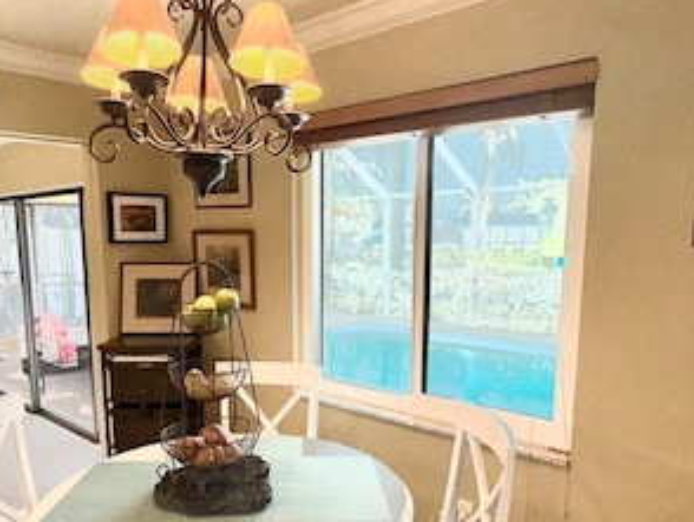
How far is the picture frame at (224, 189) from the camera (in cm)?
289.0
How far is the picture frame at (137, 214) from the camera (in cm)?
325.0
